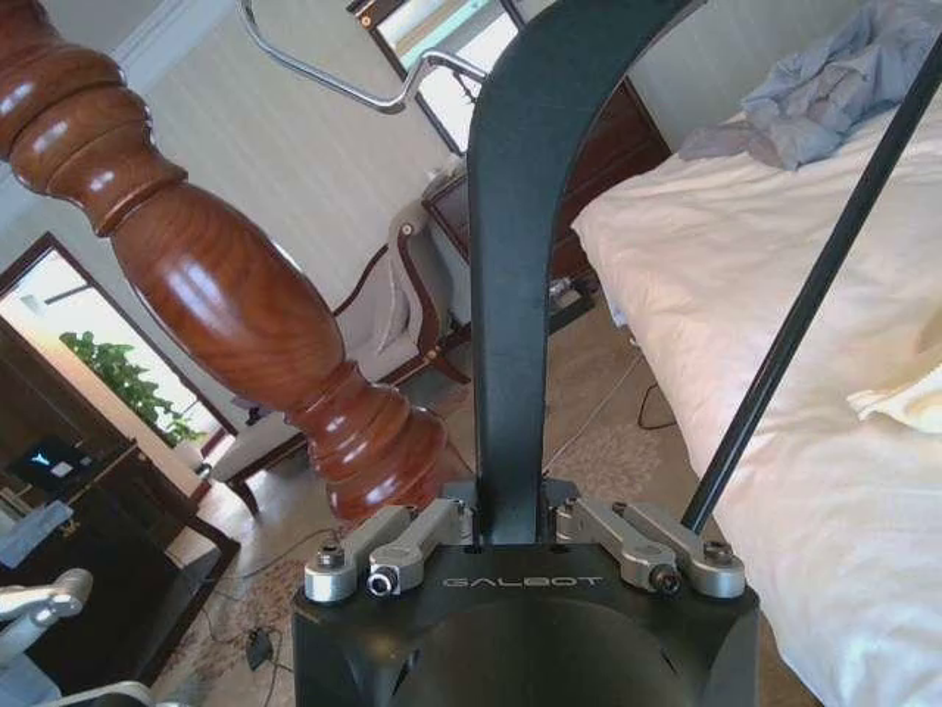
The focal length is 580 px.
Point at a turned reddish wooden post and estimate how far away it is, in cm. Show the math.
Position in the image: (243, 312)
Endpoints: (153, 312), (251, 222)
Apparent span = sqrt((251 - 153)^2 + (312 - 222)^2) = 133 px
Physical span: about 6.8 cm
Depth = focal length * physical span / apparent span = 580 * 6.8 / 133 = 29.7 cm
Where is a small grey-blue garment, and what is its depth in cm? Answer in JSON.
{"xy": [855, 72], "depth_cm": 89.3}
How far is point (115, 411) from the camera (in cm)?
446.2
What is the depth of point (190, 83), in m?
3.269
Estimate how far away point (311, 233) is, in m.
3.559
